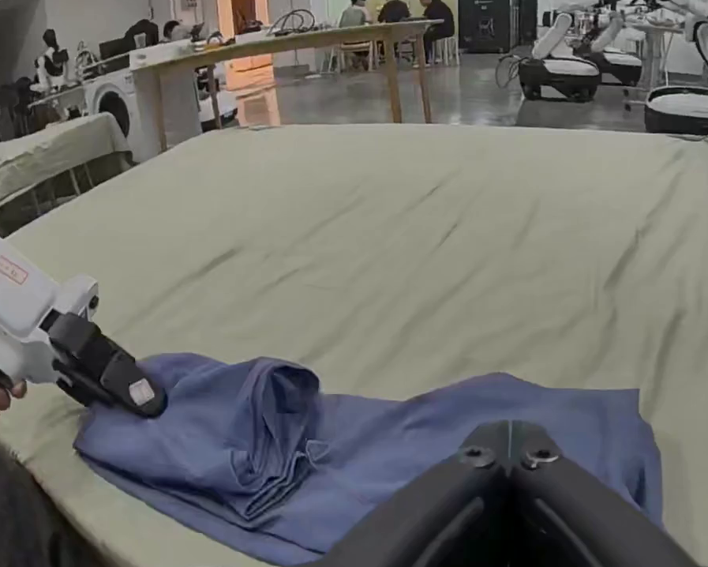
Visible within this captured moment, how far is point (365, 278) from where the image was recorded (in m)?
0.53

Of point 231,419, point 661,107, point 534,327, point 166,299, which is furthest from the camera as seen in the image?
point 661,107

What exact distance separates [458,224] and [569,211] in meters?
0.17

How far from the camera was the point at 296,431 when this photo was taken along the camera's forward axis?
0.34m

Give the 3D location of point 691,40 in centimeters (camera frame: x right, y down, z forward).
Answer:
(176.8, -136.5, 170.8)

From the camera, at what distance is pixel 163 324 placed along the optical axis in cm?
52.8

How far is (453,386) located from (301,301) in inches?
9.13

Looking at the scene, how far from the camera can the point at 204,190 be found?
0.95m

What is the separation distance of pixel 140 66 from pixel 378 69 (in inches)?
180.76

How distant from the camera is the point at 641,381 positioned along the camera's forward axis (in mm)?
310

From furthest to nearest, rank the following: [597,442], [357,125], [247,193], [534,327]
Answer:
1. [357,125]
2. [247,193]
3. [534,327]
4. [597,442]

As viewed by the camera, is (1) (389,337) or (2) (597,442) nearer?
(2) (597,442)

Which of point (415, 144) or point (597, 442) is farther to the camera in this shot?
point (415, 144)

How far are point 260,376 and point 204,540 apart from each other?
0.430 ft

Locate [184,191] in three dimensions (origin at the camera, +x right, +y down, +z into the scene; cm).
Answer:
(-39.3, -19.1, 98.1)

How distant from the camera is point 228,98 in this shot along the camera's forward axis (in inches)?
165.67

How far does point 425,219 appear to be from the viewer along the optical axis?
64.0 cm

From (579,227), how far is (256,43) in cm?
201.9

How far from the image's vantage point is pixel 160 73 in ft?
8.03

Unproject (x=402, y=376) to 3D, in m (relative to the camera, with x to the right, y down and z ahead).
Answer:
(0.040, 0.080, 0.386)

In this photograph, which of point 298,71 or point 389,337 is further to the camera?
point 298,71

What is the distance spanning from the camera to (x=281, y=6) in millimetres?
6365

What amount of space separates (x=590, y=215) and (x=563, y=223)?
49 mm
